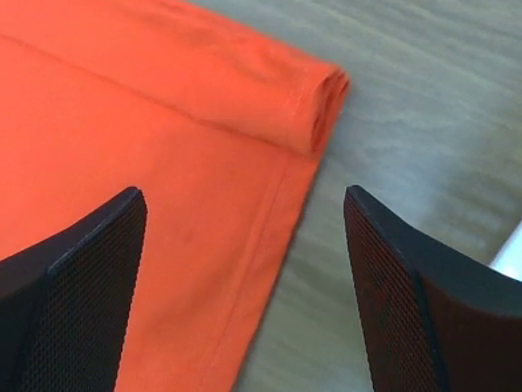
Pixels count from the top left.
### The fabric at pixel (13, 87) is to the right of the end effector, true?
no

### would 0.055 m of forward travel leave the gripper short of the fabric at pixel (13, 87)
yes

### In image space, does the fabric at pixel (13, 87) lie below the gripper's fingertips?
no

